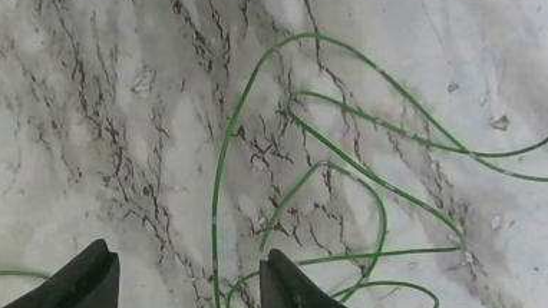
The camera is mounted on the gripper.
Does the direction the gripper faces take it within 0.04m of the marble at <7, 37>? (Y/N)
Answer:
N.
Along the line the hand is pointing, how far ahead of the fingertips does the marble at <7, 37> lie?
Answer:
Roughly 0.105m.
